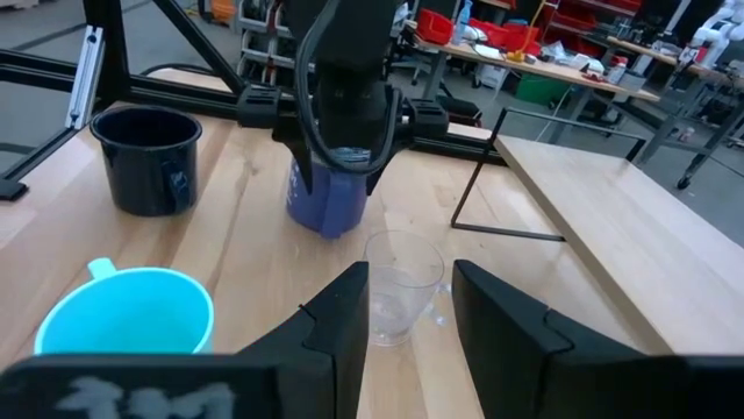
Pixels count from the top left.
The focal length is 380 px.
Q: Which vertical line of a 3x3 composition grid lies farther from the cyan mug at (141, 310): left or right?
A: right
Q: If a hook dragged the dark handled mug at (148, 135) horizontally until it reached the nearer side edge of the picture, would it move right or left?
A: left
